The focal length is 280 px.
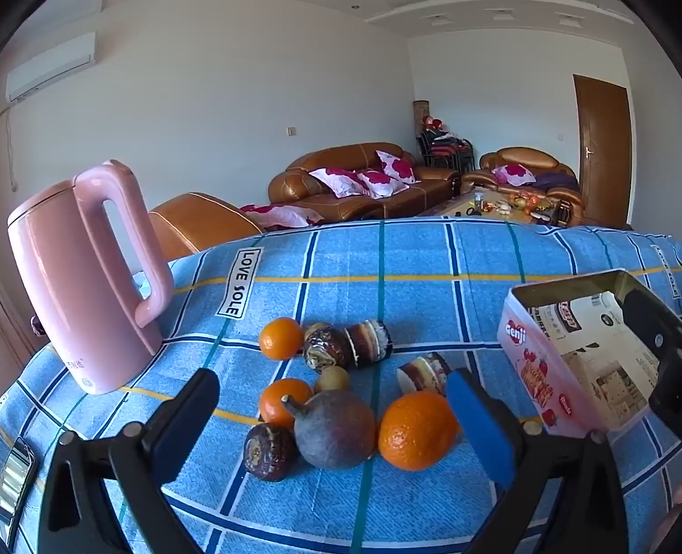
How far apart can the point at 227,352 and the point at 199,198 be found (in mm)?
1057

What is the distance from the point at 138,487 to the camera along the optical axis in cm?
3.4

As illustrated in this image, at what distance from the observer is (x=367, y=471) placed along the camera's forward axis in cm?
13.3

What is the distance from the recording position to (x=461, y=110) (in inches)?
132.31

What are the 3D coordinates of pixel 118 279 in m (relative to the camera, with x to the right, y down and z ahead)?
(-0.226, -0.001, 0.212)

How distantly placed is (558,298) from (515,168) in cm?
343.7

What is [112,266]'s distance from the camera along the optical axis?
8.03 inches

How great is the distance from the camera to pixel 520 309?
18.0 cm

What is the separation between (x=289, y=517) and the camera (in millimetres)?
107

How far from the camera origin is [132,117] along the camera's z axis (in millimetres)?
1341

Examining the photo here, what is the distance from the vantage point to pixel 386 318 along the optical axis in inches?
9.98

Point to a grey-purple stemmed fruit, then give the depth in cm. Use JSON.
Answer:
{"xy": [333, 427], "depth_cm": 12.4}

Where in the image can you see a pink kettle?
[84,277]

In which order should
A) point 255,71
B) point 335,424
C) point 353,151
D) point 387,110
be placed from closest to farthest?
point 335,424 → point 255,71 → point 353,151 → point 387,110

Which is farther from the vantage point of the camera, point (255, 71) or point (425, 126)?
point (425, 126)

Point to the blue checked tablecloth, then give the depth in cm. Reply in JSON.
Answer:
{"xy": [406, 255], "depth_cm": 28.9}

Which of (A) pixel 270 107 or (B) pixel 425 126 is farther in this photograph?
(B) pixel 425 126

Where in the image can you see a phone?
(13, 483)

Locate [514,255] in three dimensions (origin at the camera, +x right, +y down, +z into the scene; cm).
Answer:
(19.5, -2.7, 26.4)

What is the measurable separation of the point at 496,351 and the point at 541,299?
0.081 meters

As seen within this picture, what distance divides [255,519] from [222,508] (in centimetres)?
2.3
